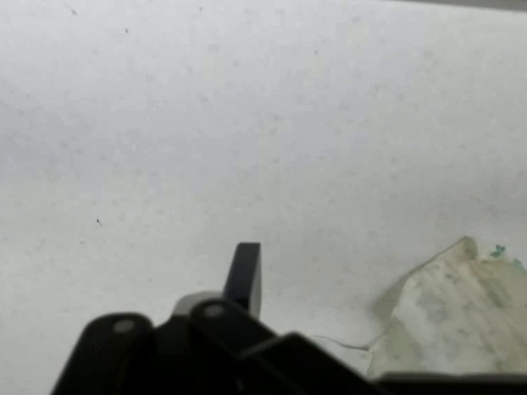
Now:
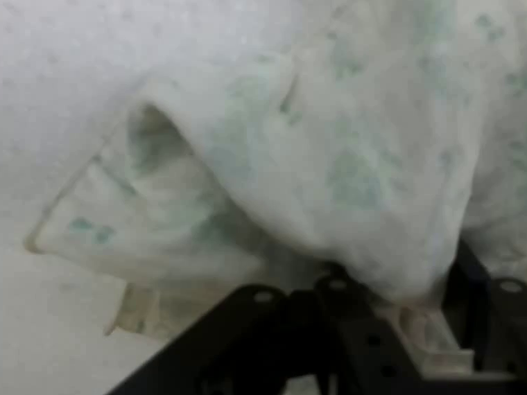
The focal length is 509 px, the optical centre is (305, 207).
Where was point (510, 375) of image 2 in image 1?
on the gripper
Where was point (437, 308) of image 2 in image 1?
moved
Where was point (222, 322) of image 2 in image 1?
on the gripper
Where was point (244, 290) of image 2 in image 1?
on the gripper
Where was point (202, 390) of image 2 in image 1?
on the gripper
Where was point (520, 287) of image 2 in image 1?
on the gripper
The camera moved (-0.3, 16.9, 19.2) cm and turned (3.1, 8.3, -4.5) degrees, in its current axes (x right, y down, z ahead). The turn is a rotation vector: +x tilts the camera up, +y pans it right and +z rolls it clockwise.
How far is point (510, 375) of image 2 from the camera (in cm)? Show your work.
Same point in image 1: it moves with the camera, so can't triangulate
Depth by eye ≈ 10.3 cm
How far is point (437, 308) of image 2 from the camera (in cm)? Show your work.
Same point in image 1: it moved, so can't triangulate
Depth by eye ≈ 15.2 cm
